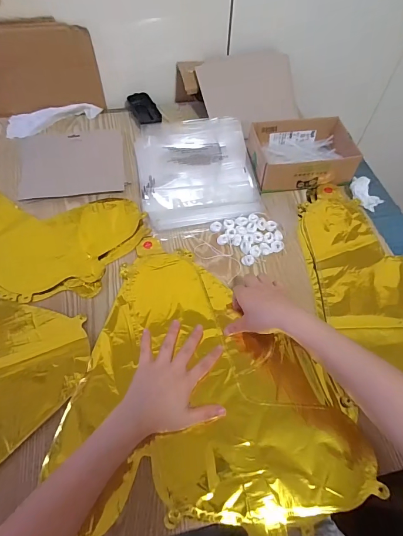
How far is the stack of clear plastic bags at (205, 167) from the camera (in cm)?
64.6
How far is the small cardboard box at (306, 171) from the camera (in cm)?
65.1
